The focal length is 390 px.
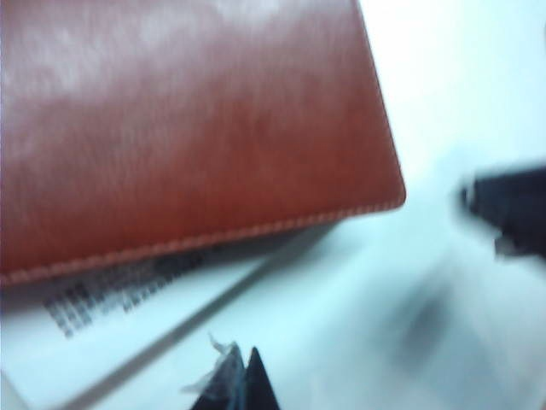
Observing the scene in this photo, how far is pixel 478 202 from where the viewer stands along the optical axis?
100 mm

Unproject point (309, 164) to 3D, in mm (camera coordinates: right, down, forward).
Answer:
(10, -14, 135)

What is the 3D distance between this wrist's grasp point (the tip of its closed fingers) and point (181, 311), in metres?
0.04

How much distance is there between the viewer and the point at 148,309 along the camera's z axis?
12.3 cm

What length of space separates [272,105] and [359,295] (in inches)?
4.29

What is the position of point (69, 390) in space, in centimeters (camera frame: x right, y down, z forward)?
(-5.9, 5.2, 10.9)

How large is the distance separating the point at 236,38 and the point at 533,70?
0.30 m

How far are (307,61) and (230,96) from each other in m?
0.04

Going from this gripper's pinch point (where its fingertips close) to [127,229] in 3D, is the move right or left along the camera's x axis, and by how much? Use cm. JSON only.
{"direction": "left", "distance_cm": 3.1}

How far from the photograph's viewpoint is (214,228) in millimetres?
115

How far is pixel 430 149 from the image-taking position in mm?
240

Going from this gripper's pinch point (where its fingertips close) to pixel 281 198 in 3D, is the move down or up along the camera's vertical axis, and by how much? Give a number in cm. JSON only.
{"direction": "up", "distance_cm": 4.0}

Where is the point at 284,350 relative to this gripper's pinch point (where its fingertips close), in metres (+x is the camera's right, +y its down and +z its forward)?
(0.011, 0.025, 0.074)

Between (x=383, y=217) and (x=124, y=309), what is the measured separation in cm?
14.1

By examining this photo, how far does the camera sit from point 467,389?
22.0 cm

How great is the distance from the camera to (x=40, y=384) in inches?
4.18

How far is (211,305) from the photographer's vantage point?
0.16m

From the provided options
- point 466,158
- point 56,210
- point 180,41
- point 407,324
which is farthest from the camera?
point 466,158

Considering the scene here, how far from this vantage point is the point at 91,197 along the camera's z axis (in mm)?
100

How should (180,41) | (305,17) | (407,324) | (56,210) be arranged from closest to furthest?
(56,210), (180,41), (305,17), (407,324)

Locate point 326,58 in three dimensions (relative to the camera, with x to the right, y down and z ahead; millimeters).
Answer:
(17, -56, 147)

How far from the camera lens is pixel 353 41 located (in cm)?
15.6

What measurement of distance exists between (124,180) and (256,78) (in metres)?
0.06

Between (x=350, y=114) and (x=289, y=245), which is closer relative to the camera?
(x=350, y=114)

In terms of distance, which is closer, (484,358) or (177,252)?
(177,252)

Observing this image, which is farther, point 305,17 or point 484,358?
point 484,358

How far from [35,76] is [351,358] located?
16.6cm
